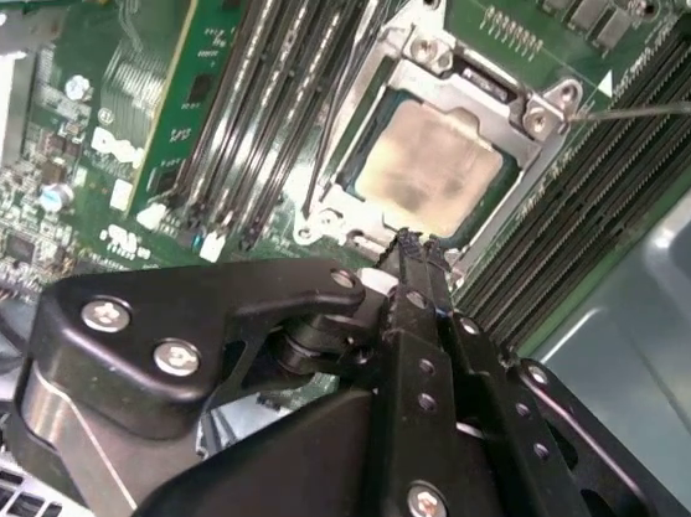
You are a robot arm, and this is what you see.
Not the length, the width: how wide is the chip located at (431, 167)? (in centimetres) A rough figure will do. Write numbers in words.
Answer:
four centimetres
